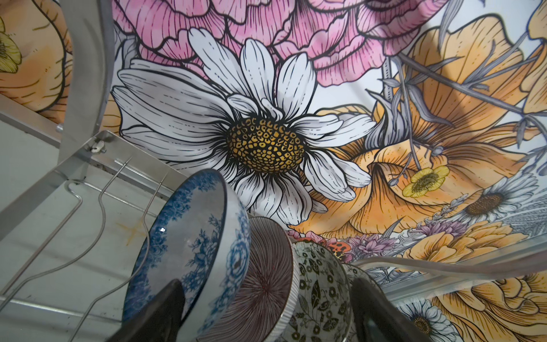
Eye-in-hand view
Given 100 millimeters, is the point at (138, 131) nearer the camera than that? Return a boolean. false
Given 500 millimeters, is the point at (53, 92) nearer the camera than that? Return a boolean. true
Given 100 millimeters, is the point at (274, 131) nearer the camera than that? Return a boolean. false
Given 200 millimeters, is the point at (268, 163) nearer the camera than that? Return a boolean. false
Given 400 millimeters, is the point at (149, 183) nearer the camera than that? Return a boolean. true
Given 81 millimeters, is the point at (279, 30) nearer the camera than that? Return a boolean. false
